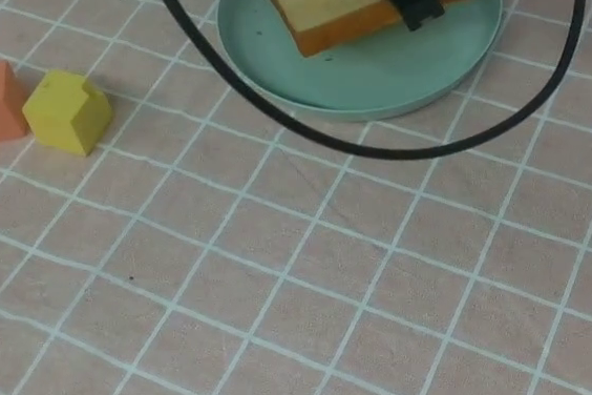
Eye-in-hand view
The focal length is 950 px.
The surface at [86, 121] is 2.4 centimetres above the table.
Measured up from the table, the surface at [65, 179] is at 0.0 centimetres.
